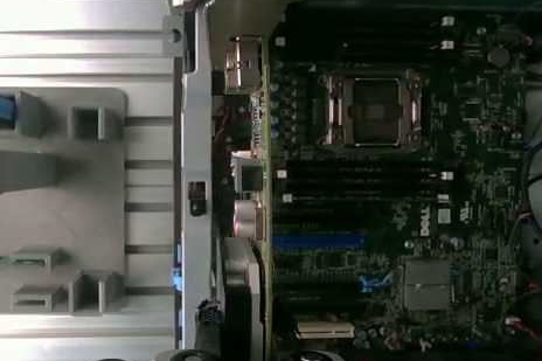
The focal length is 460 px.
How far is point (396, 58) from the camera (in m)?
0.41
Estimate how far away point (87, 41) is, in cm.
42.3
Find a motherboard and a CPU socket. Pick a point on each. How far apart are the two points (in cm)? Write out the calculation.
Motherboard: at (394, 152), depth ≈ 41.5 cm
CPU socket: at (373, 110), depth ≈ 41.2 cm
Offset across the image ≈ 4.3 cm
Depth offset = 41.5 - 41.2 = 0.3 cm
Distance = √(offset across the image² + depth offset²) = √(4.3² + 0.3²) = 4.3 cm
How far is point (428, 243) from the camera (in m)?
0.42
